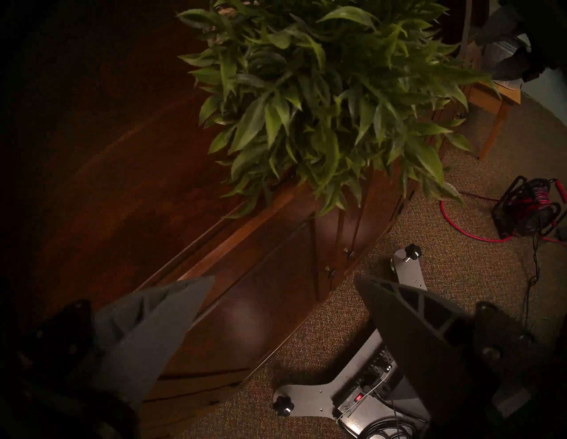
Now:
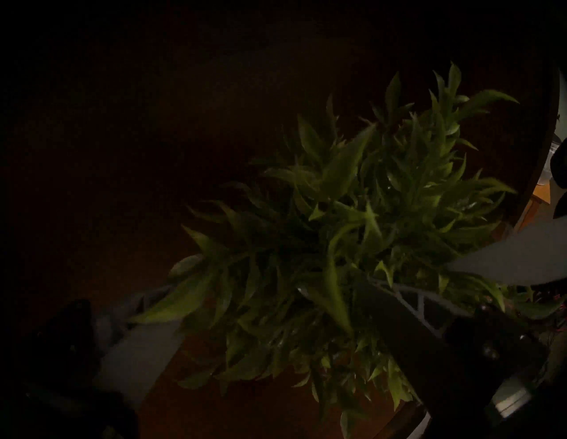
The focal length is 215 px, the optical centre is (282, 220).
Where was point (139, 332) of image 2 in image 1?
on the gripper
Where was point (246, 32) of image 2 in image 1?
out of view
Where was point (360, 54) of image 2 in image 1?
out of view
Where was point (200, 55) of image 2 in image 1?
out of view
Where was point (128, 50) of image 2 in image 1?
out of view
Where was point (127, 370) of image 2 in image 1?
on the gripper
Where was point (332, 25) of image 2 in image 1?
out of view
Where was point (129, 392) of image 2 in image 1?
on the gripper
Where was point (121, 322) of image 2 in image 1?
on the gripper
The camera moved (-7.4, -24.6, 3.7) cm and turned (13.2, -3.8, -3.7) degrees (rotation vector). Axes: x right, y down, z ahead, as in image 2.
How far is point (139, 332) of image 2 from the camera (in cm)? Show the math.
In image 1: it moves with the camera, so can't triangulate
Depth by eye ≈ 6.2 cm
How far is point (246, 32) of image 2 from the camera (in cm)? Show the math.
In image 1: out of view, so can't triangulate
Depth by eye ≈ 20.3 cm
